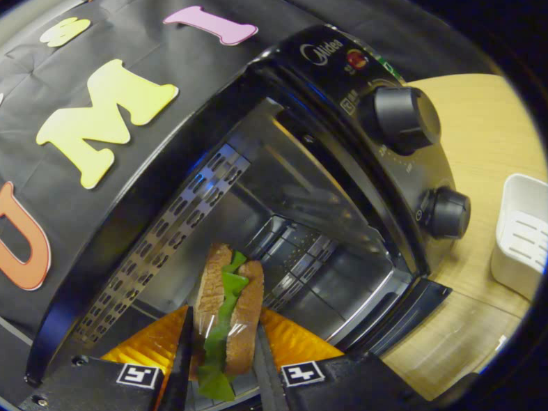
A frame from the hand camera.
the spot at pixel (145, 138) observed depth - 17.5in
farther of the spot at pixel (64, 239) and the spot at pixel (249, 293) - the spot at pixel (64, 239)
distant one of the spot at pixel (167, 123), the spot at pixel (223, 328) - the spot at pixel (167, 123)
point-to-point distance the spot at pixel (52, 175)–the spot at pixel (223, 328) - 24.4in
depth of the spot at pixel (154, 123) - 17.7in
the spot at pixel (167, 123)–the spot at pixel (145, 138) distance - 2.7in
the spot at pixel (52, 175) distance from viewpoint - 14.2in
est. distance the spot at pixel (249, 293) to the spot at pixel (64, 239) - 22.9in
